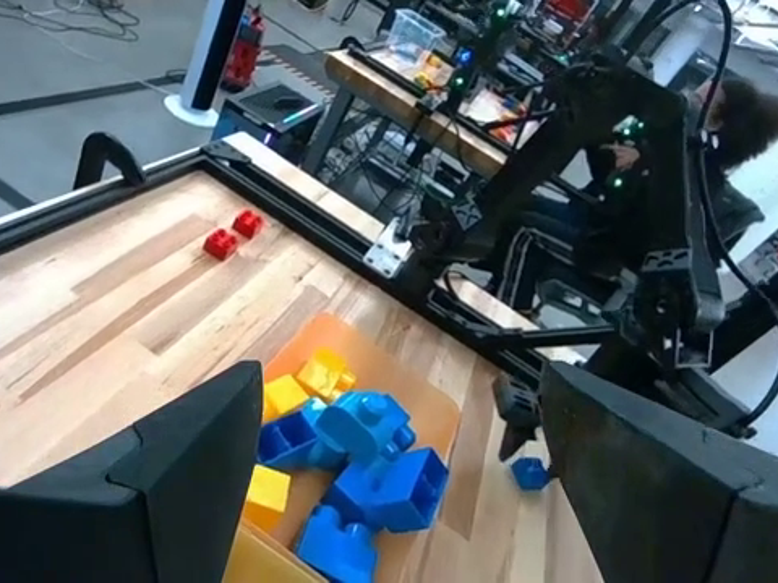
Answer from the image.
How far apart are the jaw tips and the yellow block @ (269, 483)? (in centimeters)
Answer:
31.7
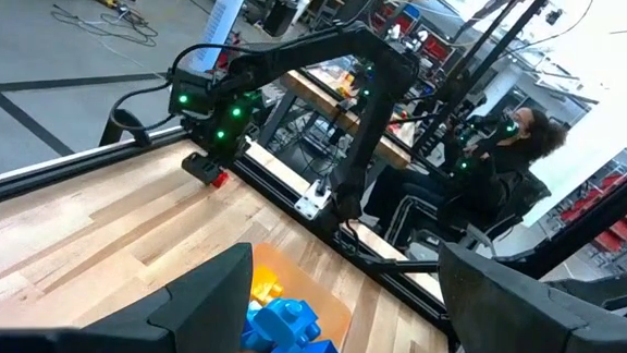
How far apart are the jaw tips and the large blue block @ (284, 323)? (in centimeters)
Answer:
38.3
